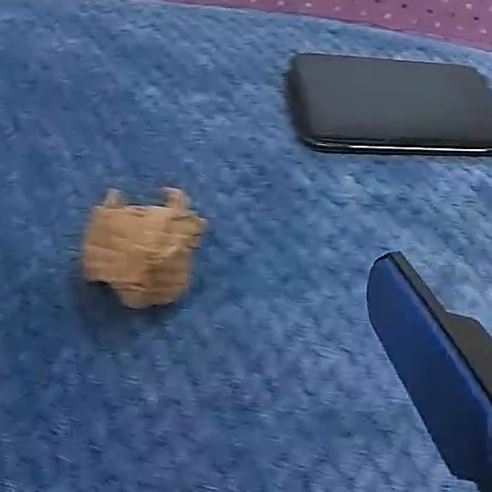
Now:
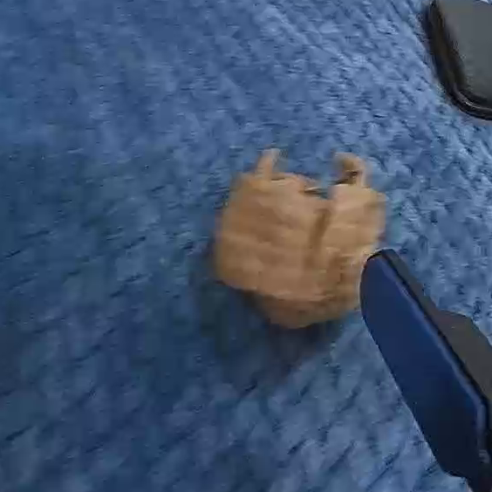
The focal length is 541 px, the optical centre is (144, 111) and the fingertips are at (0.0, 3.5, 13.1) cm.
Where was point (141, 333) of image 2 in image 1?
[33, 316]
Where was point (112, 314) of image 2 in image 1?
[13, 305]
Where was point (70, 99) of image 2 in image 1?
out of view
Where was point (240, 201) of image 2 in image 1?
[93, 224]
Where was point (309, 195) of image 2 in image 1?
[133, 216]
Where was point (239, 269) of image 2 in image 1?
[92, 267]
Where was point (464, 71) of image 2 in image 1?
[312, 116]
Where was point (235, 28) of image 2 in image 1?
[117, 107]
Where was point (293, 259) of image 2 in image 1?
[122, 257]
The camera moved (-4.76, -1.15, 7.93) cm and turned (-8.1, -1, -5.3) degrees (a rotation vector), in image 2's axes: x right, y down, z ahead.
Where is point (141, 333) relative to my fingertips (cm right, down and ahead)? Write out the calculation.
Match in image 1: (33, 316)
Lens distortion: large, but it has little effect on this depth
Without the rotation = (33, 316) rotated by (8.1, 1, 5.3) degrees = (33, 222)
Parallax in y = 222 - 333 = -111 px
Pixels from centre = 222 - 111 = 111 px
Depth = (focal length * move down - pixels from centre * move ahead) / parallax = (541 * (-1.15) - 111 * 7.93) / (-111) = (-622.15 - 880.23) / (-111) = -1502.38 / (-111) = 13.5 cm
Right of the camera ≈ -0.1 cm
Down from the camera ≈ 5.9 cm
From the fingertips = (right, down, depth) - fingertips = (-0.1, 5.9, 13.5) - (0.0, 3.5, 13.1) = (-0.1, 2.4, 0.4) cm
Between the fingers? no
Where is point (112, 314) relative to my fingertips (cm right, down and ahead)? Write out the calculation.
Match in image 1: (13, 305)
Lens distortion: large, but it has little effect on this depth
Without the rotation = (13, 305) rotated by (8.1, 1, 5.3) degrees = (14, 210)
Parallax in y = 210 - 314 = -104 px
Pixels from centre = 210 - 111 = 99 px
Depth = (focal length * move down - pixels from centre * move ahead) / parallax = (541 * (-1.15) - 99 * 7.93) / (-104) = (-622.15 - 785.07) / (-104) = -1407.22 / (-104) = 13.5 cm
Right of the camera ≈ -0.9 cm
Down from the camera ≈ 5.4 cm
From the fingertips = (right, down, depth) - fingertips = (-0.9, 5.4, 13.5) - (0.0, 3.5, 13.1) = (-0.9, 1.9, 0.4) cm
Between the fingers? no
